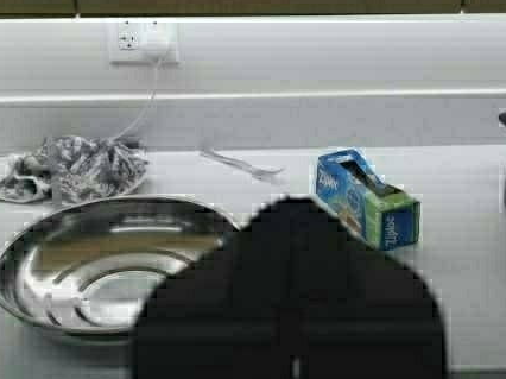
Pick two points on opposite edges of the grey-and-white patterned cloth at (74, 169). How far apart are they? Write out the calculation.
Real size ≈ 19.3 cm
Endpoints: (10, 169), (145, 169)
Size in the image = 145 − 10 = 135 px
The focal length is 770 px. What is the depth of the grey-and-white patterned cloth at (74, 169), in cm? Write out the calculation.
Distance from the camera = focal length × real size ÷ size in the image = 770 × 19.3 ÷ 135 = 110.1 cm
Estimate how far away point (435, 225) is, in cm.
103.5
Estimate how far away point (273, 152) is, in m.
1.237
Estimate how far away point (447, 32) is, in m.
1.198
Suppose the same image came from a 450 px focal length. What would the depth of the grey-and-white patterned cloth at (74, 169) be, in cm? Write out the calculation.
Distance from the camera = focal length × real size ÷ size in the image = 450 × 19.3 ÷ 135 = 64.3 cm
